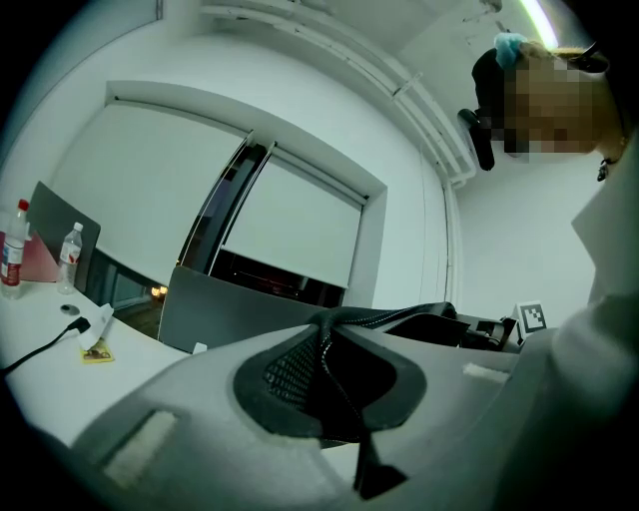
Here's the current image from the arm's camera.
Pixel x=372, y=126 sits 36.7 inches from the camera.
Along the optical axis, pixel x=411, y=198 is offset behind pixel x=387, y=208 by 7.2 inches.
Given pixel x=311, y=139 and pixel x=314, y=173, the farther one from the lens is pixel x=314, y=173.
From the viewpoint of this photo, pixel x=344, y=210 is 36.0 inches away.
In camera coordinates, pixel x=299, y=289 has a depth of 30.2 inches.
